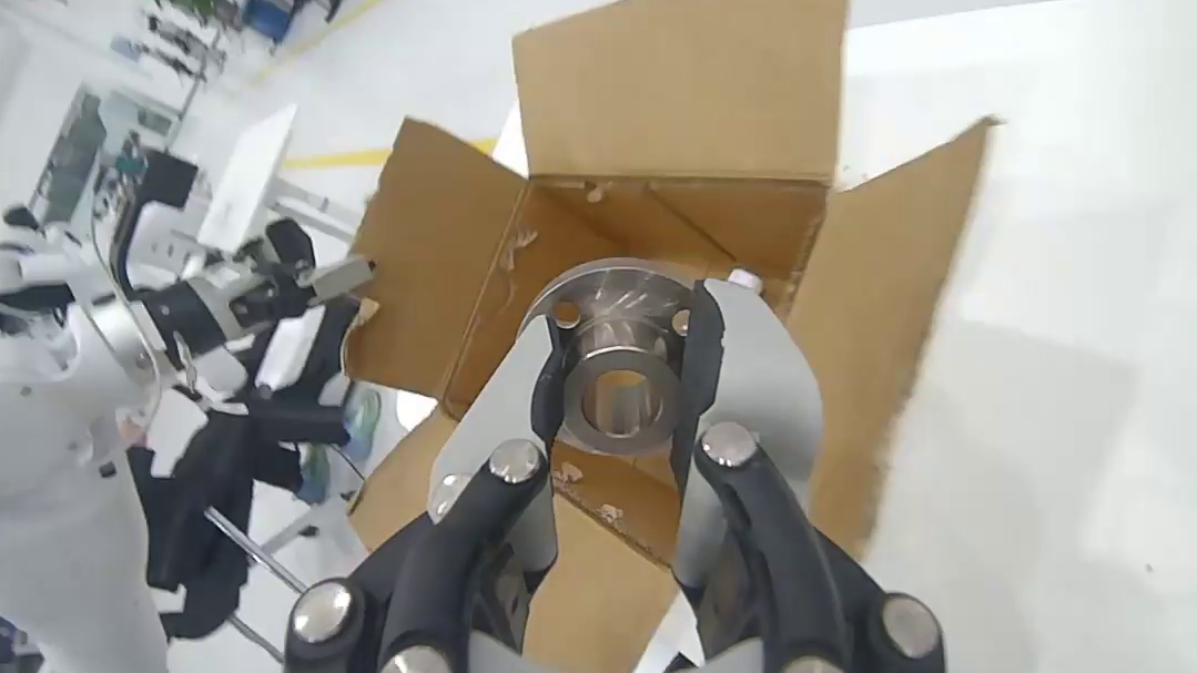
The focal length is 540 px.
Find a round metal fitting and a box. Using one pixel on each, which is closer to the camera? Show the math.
Round metal fitting: pixel (616, 310), depth ~ 12.7 cm
Box: pixel (679, 115), depth ~ 35.7 cm
Compare the depths: 12.7 < 35.7
Answer: round metal fitting
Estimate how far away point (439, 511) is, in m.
0.082
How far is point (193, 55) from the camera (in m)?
5.555
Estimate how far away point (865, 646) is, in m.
0.068
